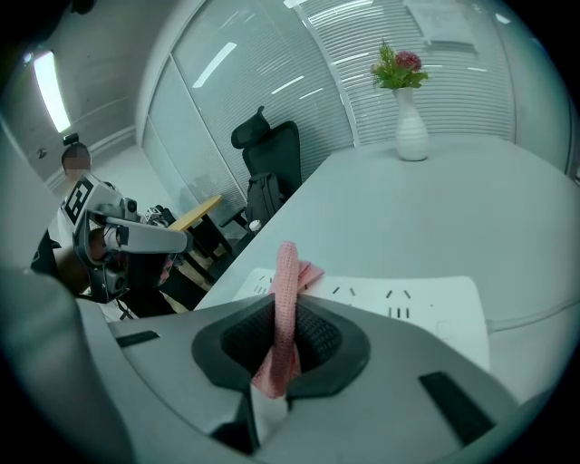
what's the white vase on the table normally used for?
It's used to hold flowers.
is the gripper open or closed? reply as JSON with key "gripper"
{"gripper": "closed"}
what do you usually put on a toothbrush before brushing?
Toothpaste
How far from the pink cloth at (285, 298) is point (215, 162) (m)? Answer in JSON.
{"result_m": 1.687}
Estimate the camera's range to the pink cloth at (285, 298). Measure in m. Answer in JSON.
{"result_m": 0.090}
Estimate the real-world distance between point (291, 207) and point (235, 249). Measure in m. Answer in JSON.
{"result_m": 0.803}
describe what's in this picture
A gripper holds a pink cloth above a pale table with a white power strip and a vase of flowers, while a person holding a similar device stands to the left in an office.
